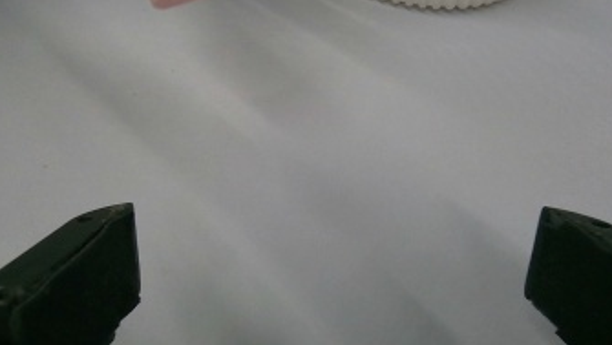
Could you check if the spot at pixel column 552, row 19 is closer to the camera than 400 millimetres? yes
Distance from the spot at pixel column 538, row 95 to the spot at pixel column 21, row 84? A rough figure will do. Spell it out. two hundred forty-three millimetres
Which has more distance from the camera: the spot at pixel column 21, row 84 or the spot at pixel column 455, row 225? the spot at pixel column 21, row 84
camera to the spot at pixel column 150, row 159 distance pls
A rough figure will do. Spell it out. one hundred sixty millimetres
